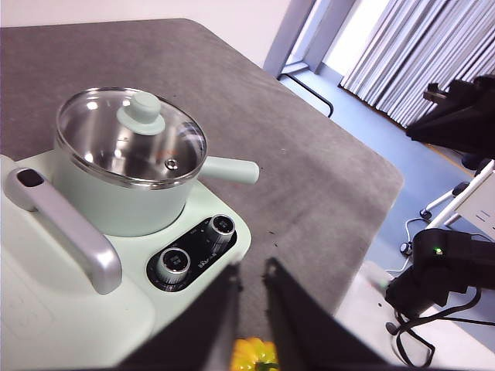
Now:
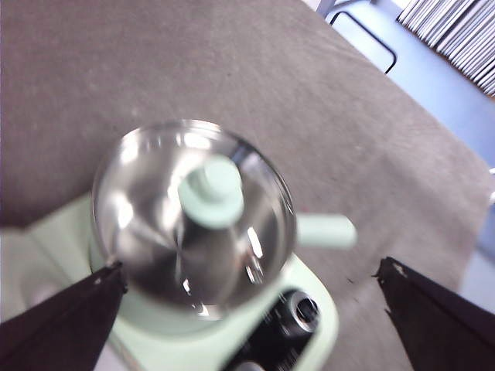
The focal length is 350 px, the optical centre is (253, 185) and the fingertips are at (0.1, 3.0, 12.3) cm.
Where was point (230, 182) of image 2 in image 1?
[153, 105]
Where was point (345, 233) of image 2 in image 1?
[252, 172]
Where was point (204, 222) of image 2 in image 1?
[134, 130]
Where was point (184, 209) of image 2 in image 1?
[120, 123]
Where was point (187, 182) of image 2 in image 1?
[124, 108]
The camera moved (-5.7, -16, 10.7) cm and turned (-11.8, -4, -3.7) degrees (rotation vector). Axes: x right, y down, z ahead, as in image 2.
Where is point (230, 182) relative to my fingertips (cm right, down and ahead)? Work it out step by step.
Same point in image 1: (153, 105)
Lens distortion: small
Corrected for the turn = (153, 105) rotated by (11.8, 4, 3.7) degrees = (181, 20)
Parallax in y = 20 - 182 = -162 px
Pixels from centre = 20 - 185 = -165 px
Depth = (focal length * move down - pixels from centre * move ahead) / parallax = (350 * (-16) - (-165) * 10.7) / (-162) = (-5600 - (-1765.5)) / (-162) = -3834.5 / (-162) = 23.7 cm
Right of the camera = (x - centre x) * depth / focal length = (230 - 253) * 23.7 / 350 = -1.6 cm
Down from the camera = (y - centre y) * depth / focal length = (182 - 185) * 23.7 / 350 = -0.2 cm
Offset = (right, down, depth) - fingertips = (-1.6, -0.2, 23.7) - (0.1, 3.0, 12.3) = (-1.7, -3.2, 11.4) cm
Between the fingers? no
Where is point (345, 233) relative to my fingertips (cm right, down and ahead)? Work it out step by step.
Same point in image 1: (252, 172)
Lens distortion: small
Corrected for the turn = (252, 172) rotated by (11.8, 4, 3.7) degrees = (280, 99)
Parallax in y = 99 - 233 = -134 px
Pixels from centre = 99 - 185 = -86 px
Depth = (focal length * move down - pixels from centre * move ahead) / parallax = (350 * (-16) - (-86) * 10.7) / (-134) = (-5600 - (-920.2)) / (-134) = -4679.8 / (-134) = 34.9 cm
Right of the camera = (x - centre x) * depth / focal length = (345 - 253) * 34.9 / 350 = 9.2 cm
Down from the camera = (y - centre y) * depth / focal length = (233 - 185) * 34.9 / 350 = 4.8 cm
Offset = (right, down, depth) - fingertips = (9.2, 4.8, 34.9) - (0.1, 3.0, 12.3) = (9.1, 1.8, 22.6) cm
Between the fingers? no
